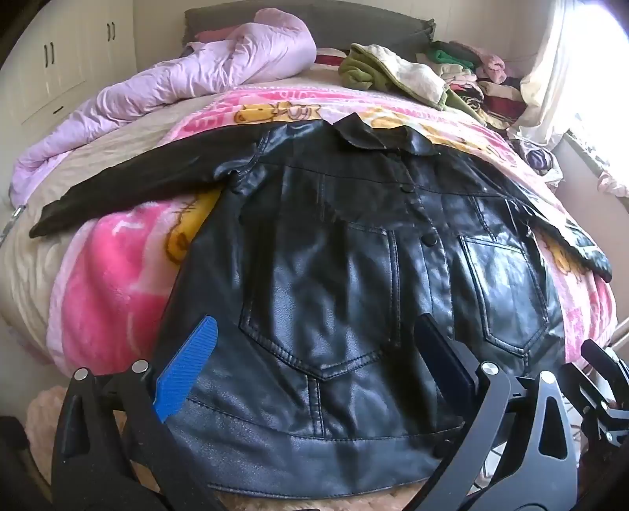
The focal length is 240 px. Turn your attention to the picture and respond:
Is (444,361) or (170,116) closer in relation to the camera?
(444,361)

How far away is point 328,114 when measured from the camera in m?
0.509

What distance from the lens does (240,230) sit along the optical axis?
22.9cm

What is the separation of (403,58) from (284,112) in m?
1.814

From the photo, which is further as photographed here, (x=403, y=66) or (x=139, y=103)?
(x=403, y=66)

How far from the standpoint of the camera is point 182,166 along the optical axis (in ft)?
0.911

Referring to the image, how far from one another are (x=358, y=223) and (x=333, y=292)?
8.3 cm

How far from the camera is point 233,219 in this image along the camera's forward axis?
0.767ft

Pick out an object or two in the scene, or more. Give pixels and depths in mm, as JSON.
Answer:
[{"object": "crumpled lilac duvet", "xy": [188, 74], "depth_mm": 580}, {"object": "pink cartoon blanket", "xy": [114, 275], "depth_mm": 179}, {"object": "black leather jacket", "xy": [333, 275], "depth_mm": 208}]

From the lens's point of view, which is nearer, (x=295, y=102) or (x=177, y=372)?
(x=177, y=372)

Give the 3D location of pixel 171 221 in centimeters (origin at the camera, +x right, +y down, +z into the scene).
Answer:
(-16.2, -3.3, 24.0)

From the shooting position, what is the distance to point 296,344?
0.548ft

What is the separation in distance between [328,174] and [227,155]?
141 millimetres

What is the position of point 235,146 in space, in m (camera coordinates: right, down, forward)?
(-0.114, -0.151, 0.317)

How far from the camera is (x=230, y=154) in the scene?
301 mm

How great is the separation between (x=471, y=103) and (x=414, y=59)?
0.675 metres

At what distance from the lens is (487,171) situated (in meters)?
0.370

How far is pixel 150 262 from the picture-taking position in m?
0.203
